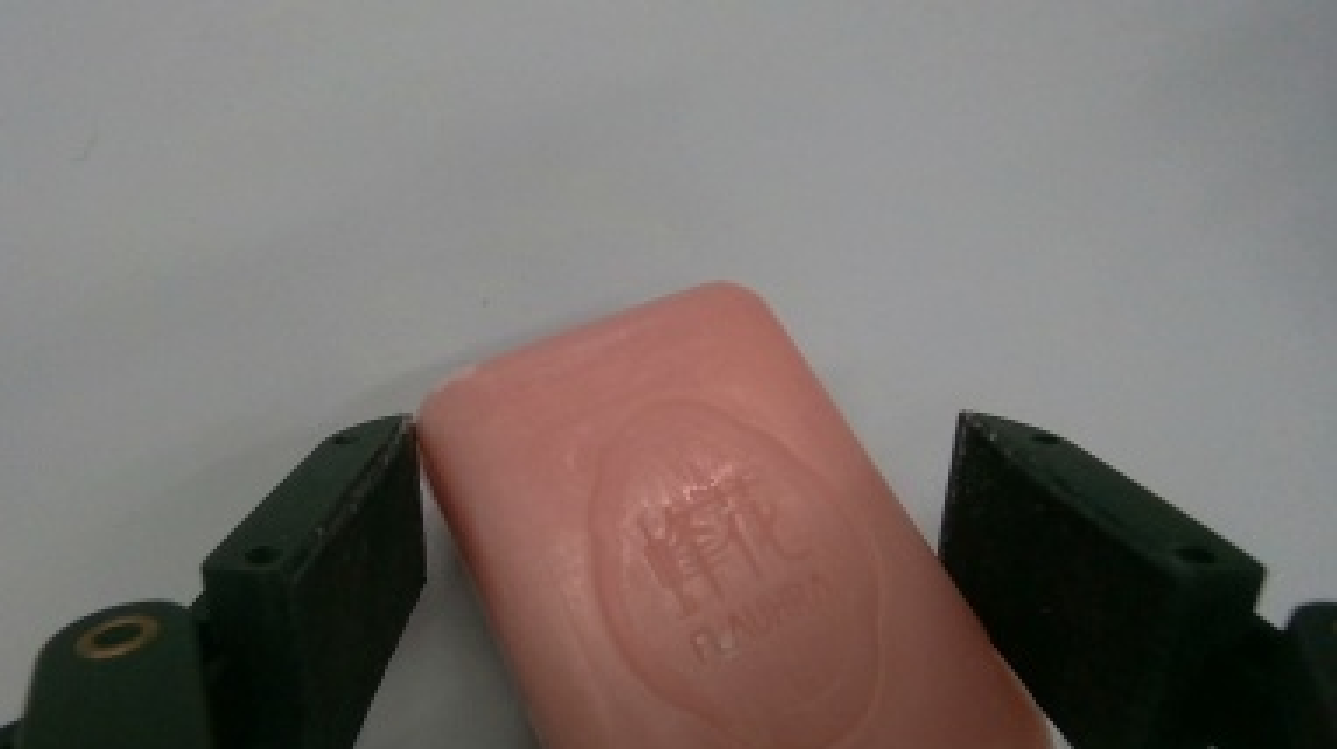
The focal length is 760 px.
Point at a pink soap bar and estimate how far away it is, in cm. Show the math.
Position in the image: (775, 694)
Endpoints: (524, 692), (910, 526)
Size in pixels = √((910 - 524)² + (692 - 526)²) = 420 px
Actual size ≈ 4.9 cm
Distance from the camera = focal length × actual size / size in pixels = 760 × 4.9 / 420 = 8.9 cm
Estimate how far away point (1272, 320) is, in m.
0.150
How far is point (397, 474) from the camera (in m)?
0.084
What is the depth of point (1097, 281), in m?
0.150
